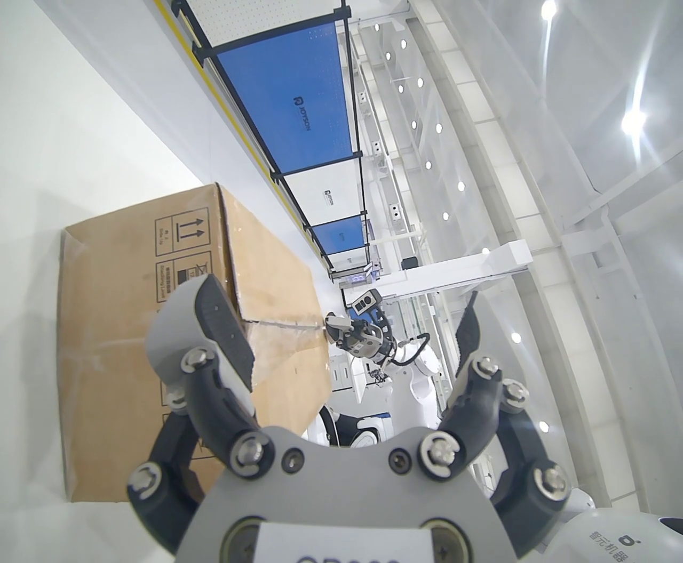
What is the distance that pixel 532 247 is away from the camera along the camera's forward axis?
4749mm

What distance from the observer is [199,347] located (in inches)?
3.18

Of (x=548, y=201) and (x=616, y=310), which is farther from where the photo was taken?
(x=548, y=201)

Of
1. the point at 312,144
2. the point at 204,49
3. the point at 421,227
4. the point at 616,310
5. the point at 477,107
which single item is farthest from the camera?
the point at 421,227

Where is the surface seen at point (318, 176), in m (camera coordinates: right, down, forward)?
(-0.352, -1.306, 3.142)

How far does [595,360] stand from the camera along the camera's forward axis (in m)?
4.28

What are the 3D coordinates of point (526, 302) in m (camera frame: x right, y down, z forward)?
(3.710, 0.436, 5.187)

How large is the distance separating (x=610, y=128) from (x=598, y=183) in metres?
0.81

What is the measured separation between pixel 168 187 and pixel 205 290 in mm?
392

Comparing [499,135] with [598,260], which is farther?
[499,135]

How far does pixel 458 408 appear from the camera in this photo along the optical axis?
0.233 feet

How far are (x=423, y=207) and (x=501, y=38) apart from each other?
3.76 metres

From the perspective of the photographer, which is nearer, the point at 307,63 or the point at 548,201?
the point at 307,63

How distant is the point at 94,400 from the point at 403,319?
7.21 meters

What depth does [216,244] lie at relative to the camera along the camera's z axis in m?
0.18

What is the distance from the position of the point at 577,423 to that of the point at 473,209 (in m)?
4.85

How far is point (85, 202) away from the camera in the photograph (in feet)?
0.81

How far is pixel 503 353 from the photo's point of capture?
0.284 feet

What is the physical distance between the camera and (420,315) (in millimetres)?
7130

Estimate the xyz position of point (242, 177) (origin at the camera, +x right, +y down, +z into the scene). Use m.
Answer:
(-0.936, -0.934, 2.238)

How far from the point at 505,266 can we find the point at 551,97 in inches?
119.22

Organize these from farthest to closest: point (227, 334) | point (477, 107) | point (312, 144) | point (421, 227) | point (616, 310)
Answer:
point (421, 227)
point (477, 107)
point (616, 310)
point (312, 144)
point (227, 334)

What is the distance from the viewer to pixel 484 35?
4.89 meters
